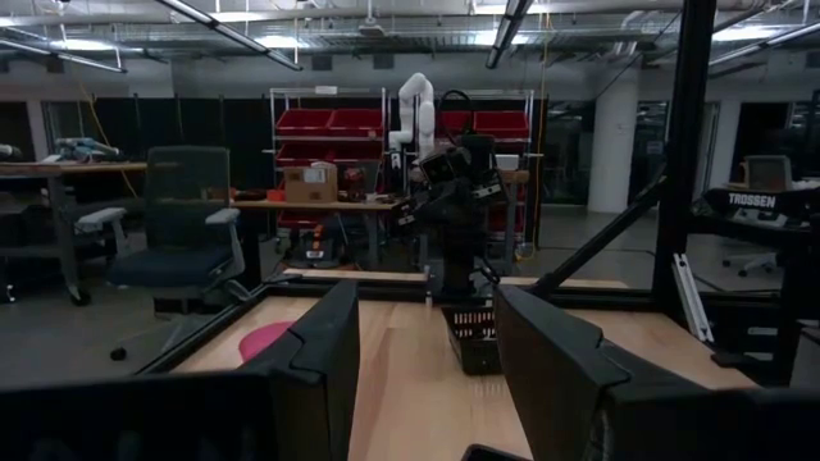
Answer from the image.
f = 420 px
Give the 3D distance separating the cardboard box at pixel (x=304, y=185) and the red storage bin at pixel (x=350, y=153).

130.6 centimeters.

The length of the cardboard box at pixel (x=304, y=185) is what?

35.5 centimeters.

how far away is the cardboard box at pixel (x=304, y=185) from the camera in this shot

284.4 centimeters.

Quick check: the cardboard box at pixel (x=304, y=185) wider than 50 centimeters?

No.

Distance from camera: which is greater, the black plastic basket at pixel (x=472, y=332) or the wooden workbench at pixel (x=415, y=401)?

The black plastic basket.

